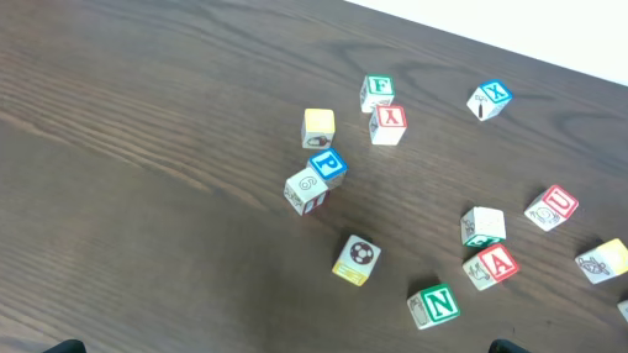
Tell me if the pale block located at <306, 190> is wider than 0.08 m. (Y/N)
N
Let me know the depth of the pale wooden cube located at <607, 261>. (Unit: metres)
0.377 m
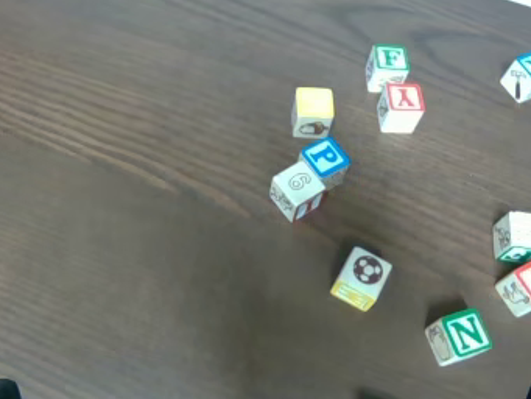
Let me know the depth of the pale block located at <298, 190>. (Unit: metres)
0.380 m
